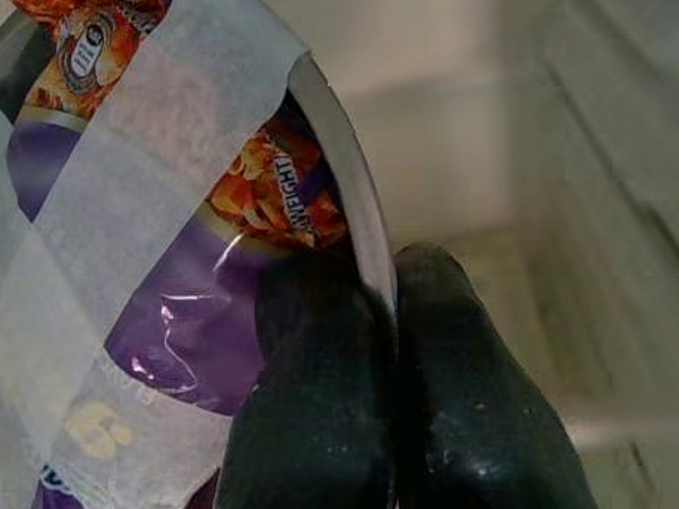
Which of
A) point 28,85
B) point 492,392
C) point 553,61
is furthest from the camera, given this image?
point 553,61

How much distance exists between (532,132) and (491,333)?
0.331 metres

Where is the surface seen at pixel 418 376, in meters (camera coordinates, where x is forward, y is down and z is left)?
(0.066, 0.013, -0.009)

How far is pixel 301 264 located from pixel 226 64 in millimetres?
35

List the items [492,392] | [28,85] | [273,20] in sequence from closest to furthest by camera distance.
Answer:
[492,392]
[273,20]
[28,85]

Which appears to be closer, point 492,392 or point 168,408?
point 492,392

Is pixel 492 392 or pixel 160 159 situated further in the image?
pixel 160 159

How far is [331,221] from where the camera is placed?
97 millimetres

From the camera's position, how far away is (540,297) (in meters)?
0.423

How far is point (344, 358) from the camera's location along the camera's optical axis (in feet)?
0.217

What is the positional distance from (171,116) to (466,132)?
303 millimetres

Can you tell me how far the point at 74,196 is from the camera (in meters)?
0.109

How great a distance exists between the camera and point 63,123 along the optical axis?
11.2cm

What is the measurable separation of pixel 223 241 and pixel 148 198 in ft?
0.051

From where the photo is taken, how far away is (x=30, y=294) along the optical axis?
4.52 inches

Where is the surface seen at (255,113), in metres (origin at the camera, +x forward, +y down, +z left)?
(0.094, -0.023, 0.013)

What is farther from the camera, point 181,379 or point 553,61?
point 553,61

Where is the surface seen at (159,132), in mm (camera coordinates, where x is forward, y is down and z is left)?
(102, -21, 31)

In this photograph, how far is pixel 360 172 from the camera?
88 mm

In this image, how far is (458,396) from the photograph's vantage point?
62 mm

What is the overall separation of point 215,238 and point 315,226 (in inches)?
0.72

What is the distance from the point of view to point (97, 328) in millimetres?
109

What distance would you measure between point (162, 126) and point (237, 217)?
2.1cm
